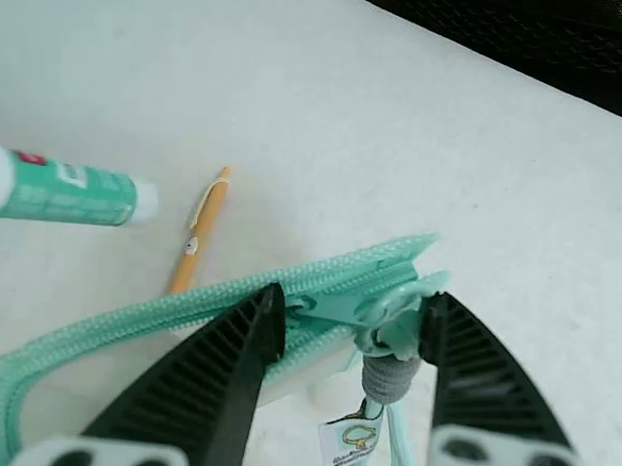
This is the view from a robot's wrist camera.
### What's the camera's distance to the spot at pixel (271, 64)?
A) 0.35 m B) 0.17 m
A

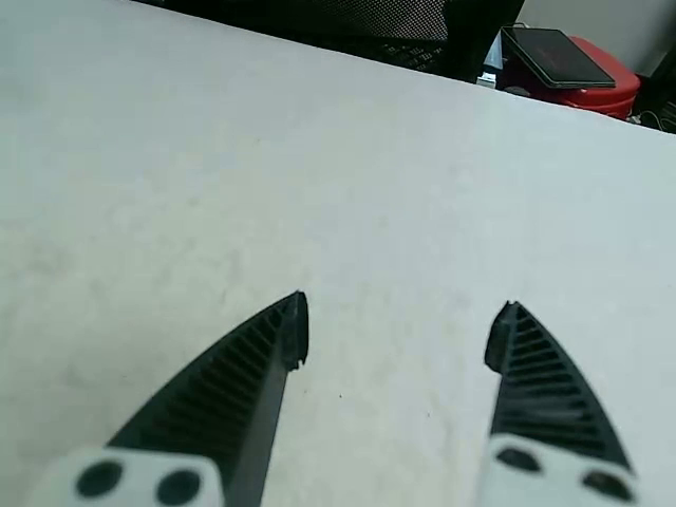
### What's the camera's distance to the spot at pixel (612, 179)?
A) 0.74 m B) 0.41 m C) 1.32 m
B

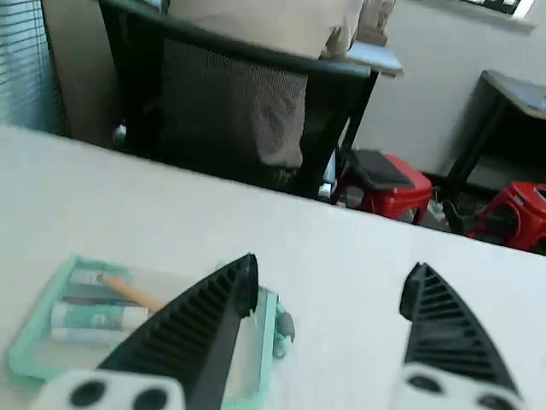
### What's the camera's distance to the spot at pixel (209, 301)?
A) 0.07 m B) 0.05 m C) 0.16 m D) 0.11 m
D

